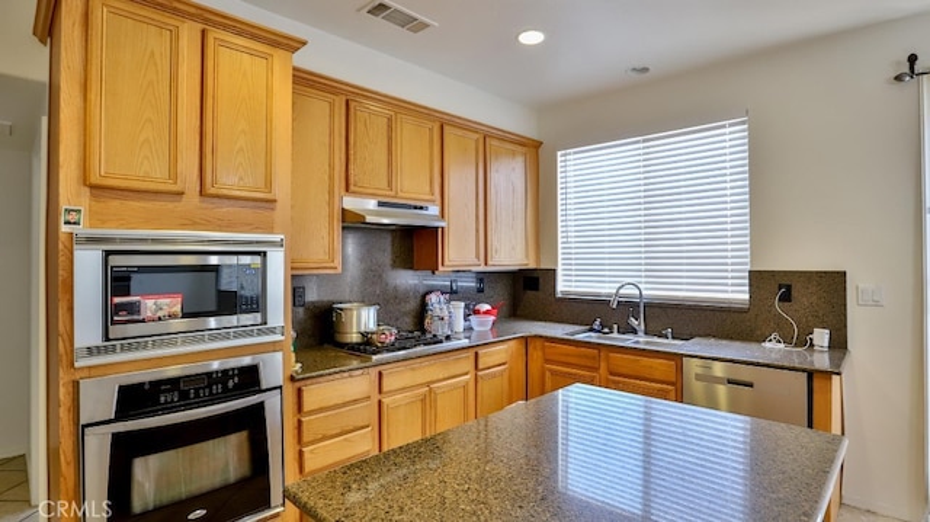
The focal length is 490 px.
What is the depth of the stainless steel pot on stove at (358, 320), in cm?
295.1
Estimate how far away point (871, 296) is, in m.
2.761
